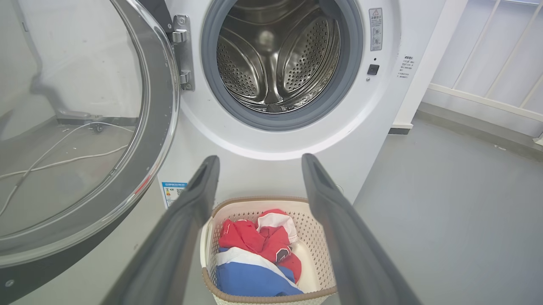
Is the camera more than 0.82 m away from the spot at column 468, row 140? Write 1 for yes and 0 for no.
1
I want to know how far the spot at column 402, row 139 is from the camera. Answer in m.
1.23 m
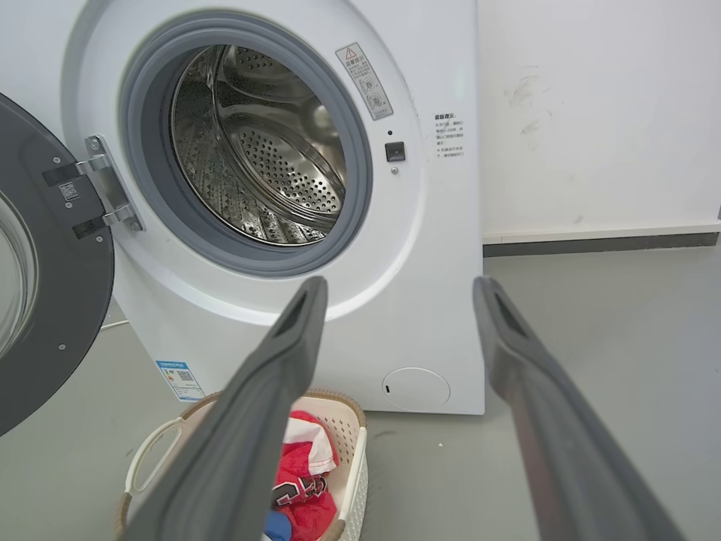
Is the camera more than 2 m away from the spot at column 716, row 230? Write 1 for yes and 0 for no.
0
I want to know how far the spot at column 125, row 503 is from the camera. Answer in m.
0.47 m
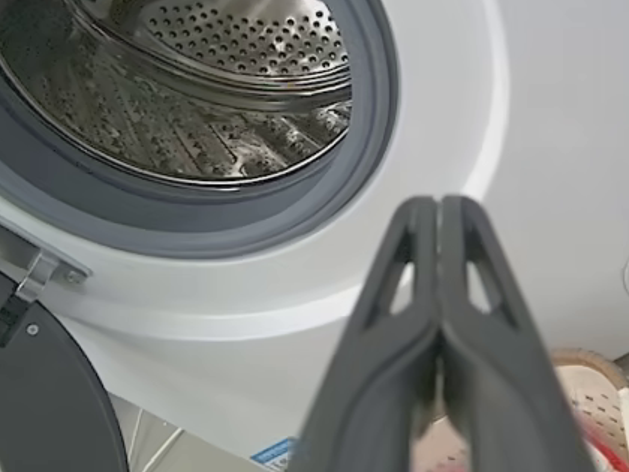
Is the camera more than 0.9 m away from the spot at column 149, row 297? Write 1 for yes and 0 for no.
0
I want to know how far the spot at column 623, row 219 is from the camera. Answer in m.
0.52 m
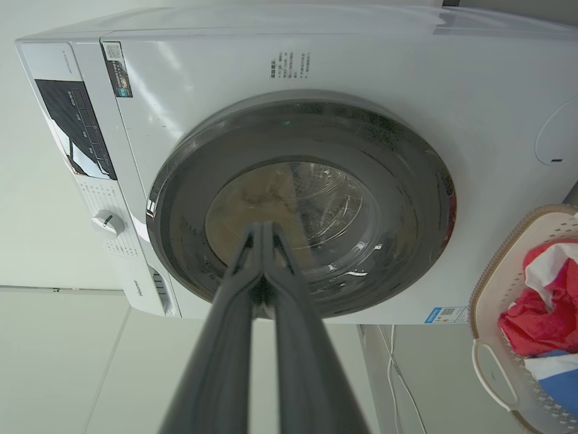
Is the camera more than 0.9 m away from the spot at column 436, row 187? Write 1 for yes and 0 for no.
0
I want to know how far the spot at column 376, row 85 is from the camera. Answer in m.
0.38 m
